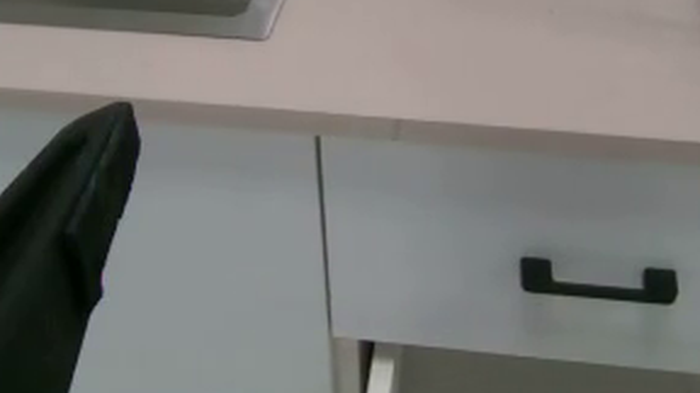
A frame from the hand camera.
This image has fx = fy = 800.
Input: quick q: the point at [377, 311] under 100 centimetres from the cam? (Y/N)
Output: Y
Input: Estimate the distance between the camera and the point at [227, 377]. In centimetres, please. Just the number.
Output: 66.7
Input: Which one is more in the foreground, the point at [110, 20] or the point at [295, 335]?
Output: point at [110, 20]
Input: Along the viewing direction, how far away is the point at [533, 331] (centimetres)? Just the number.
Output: 57.5
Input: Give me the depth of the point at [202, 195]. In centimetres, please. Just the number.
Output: 52.5
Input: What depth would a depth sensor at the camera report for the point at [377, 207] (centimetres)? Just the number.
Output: 51.0
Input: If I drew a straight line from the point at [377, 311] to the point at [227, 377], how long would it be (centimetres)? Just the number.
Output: 16.2
